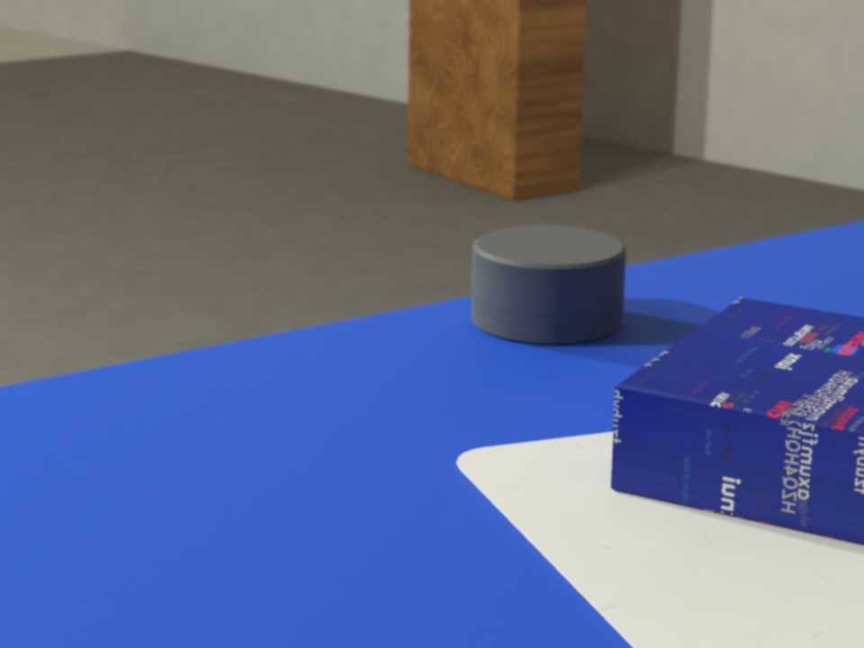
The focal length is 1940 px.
the cylinder at (548, 284)-the surface at (834, 502) closer to camera = The surface at (834, 502)
which nearer the surface at (89, 357) or the surface at (334, 518) = The surface at (334, 518)
the surface at (490, 609) depth estimate = 40.4 cm
distance camera to the surface at (727, 543) = 43.6 cm
the surface at (573, 159) depth value = 372.0 cm
viewer distance to the surface at (434, 418) = 51.0 cm
